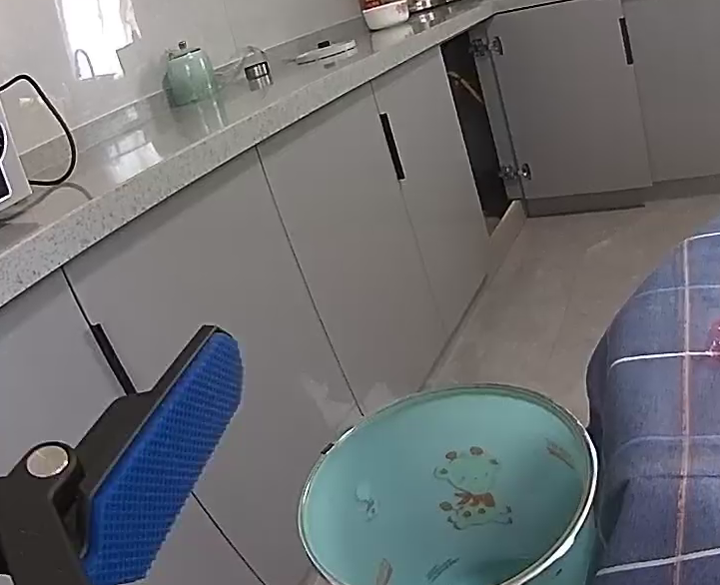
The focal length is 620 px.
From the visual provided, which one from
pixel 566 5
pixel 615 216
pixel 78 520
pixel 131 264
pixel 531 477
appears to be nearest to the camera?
pixel 78 520

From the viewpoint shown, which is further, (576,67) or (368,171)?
(576,67)

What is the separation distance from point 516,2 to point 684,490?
178.8cm

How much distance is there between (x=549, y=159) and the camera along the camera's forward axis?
1983mm

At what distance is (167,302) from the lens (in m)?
0.79

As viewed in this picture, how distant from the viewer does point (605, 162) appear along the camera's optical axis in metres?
1.90

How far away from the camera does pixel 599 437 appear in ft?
1.50

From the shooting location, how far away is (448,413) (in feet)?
1.72

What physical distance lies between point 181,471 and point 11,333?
1.999 feet

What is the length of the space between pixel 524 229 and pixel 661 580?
1884 millimetres

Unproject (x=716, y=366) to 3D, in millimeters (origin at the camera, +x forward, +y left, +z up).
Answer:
(394, -252, -65)

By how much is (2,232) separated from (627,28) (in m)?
1.75

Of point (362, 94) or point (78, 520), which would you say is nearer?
point (78, 520)

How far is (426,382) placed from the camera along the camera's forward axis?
56.91 inches

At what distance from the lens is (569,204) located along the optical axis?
204.5 cm

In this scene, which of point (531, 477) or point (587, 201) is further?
point (587, 201)

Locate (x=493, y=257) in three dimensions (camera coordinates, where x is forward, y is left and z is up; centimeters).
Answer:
(184.4, -40.5, 10.5)

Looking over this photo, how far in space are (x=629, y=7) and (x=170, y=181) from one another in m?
1.52

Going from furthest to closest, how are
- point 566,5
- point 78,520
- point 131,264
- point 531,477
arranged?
point 566,5 → point 131,264 → point 531,477 → point 78,520

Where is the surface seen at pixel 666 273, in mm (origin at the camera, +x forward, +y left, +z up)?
(519, -280, 10)

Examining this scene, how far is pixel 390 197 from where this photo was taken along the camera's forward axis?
1296 millimetres

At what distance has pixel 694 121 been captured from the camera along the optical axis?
66.48 inches

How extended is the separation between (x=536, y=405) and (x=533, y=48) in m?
1.64
